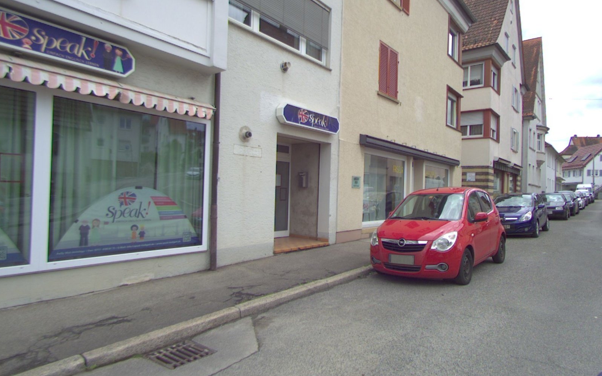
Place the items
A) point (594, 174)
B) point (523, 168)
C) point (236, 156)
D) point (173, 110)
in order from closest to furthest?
point (173, 110)
point (236, 156)
point (523, 168)
point (594, 174)

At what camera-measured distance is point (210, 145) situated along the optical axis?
647 centimetres

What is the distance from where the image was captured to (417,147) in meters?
12.5

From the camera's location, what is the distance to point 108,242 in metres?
5.29

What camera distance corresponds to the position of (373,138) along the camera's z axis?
10.2 metres

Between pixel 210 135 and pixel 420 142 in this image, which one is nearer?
pixel 210 135

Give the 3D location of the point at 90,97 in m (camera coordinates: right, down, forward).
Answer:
(-2.77, -1.15, 5.02)

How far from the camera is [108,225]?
208 inches

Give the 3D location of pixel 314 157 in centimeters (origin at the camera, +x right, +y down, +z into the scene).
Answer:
(36, -76, 956)

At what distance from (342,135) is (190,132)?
4.33 m

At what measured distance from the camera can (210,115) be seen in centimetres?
648

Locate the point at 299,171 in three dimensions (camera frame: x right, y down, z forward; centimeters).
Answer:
(-2, -43, 1001)

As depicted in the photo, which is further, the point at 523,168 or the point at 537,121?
the point at 537,121

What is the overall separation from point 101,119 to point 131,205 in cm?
122

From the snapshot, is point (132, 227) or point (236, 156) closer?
point (132, 227)

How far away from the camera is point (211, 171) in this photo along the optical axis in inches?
256

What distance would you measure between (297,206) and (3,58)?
681cm

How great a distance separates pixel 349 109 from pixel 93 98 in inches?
244

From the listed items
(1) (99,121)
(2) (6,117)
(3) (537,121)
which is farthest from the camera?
(3) (537,121)

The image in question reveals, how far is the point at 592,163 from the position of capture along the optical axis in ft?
215

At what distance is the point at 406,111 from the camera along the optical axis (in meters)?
12.4

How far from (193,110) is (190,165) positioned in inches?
37.9

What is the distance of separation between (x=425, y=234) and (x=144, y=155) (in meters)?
4.52
